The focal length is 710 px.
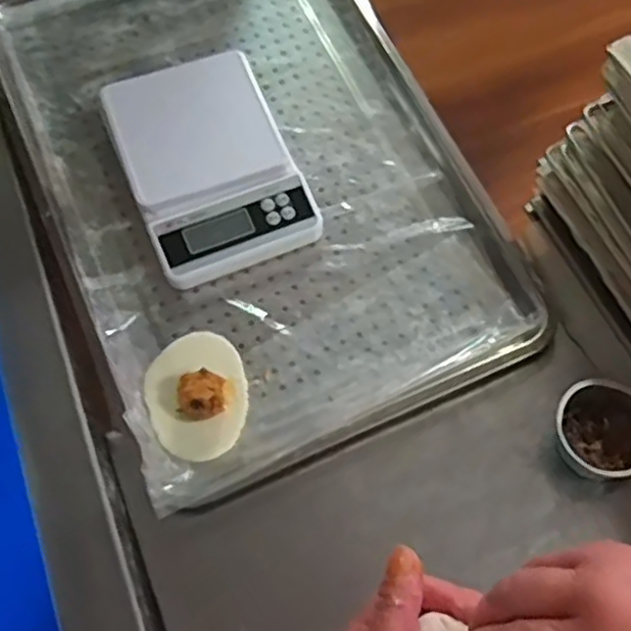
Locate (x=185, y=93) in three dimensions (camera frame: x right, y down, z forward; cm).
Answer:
(-12.7, -21.7, 72.1)

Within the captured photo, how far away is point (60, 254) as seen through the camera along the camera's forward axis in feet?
2.240

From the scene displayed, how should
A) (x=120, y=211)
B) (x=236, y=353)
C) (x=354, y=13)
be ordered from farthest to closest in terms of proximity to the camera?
(x=354, y=13) > (x=120, y=211) > (x=236, y=353)

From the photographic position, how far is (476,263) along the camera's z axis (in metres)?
0.676

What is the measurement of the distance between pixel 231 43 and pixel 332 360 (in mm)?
387

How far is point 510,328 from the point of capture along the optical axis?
635mm

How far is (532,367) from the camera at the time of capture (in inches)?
24.85

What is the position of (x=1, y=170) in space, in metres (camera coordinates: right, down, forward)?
(-0.306, -0.141, 0.726)

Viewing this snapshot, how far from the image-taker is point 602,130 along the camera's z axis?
0.609 m

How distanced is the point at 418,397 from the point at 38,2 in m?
0.613

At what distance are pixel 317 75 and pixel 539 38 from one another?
0.444 metres

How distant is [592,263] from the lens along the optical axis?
24.78 inches

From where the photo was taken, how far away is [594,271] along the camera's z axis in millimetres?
631

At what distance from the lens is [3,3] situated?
0.816 m

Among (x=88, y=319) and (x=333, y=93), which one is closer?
(x=88, y=319)

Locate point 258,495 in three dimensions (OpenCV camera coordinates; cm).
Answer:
(-4.7, 15.1, 58.9)

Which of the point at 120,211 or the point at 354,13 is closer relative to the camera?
the point at 120,211

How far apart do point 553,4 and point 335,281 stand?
0.611m

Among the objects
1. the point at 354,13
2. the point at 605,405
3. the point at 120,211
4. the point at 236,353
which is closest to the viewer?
the point at 605,405

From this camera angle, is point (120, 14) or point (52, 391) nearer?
point (52, 391)

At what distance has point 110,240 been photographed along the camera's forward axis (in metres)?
0.701

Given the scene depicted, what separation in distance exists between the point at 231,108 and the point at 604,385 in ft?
1.435

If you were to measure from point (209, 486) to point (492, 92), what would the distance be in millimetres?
769
